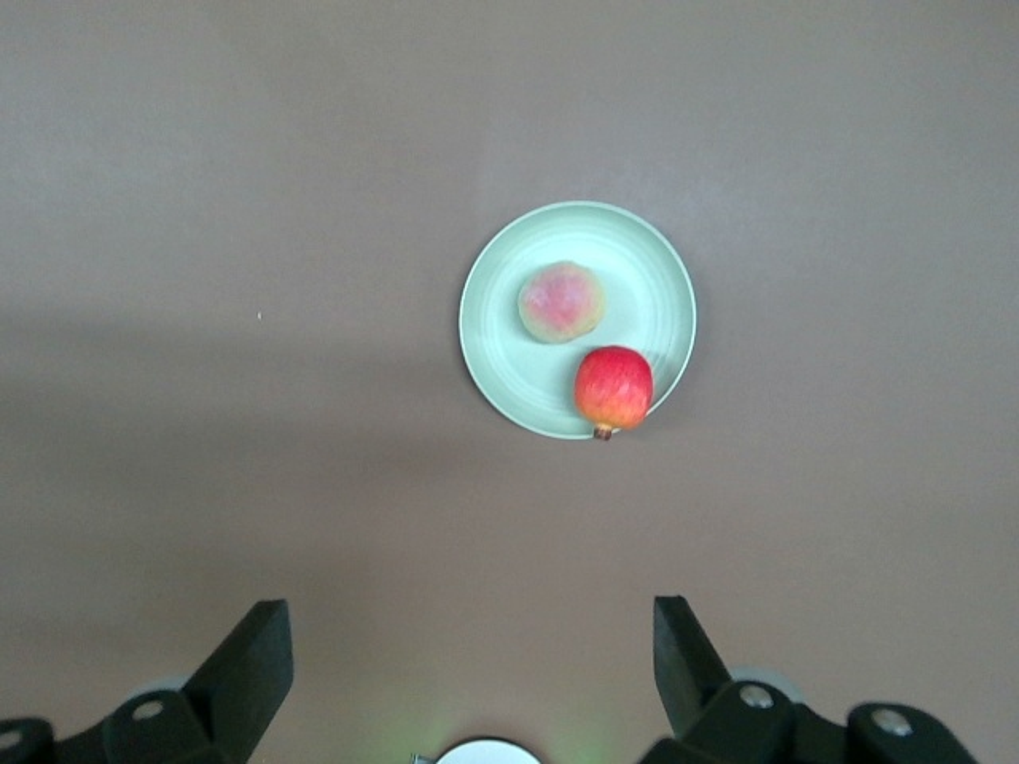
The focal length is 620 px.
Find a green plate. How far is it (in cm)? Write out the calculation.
Pixel: (521, 373)
Edges: (466, 365), (685, 269)
Span in the image = sqrt((685 - 466)^2 + (365 - 269)^2) = 239 px
True span ≈ 22.6 cm
Distance from the camera = focal length * true span / span in the image = 620 * 22.6 / 239 = 58.6 cm
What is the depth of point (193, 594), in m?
0.674
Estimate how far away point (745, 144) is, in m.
0.569
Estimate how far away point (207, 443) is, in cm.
64.1
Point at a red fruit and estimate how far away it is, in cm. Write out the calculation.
Pixel: (613, 385)
Edges: (597, 350), (632, 429)
Span in the image = sqrt((632 - 597)^2 + (429 - 350)^2) = 86 px
True span ≈ 7.7 cm
Distance from the camera = focal length * true span / span in the image = 620 * 7.7 / 86 = 55.5 cm
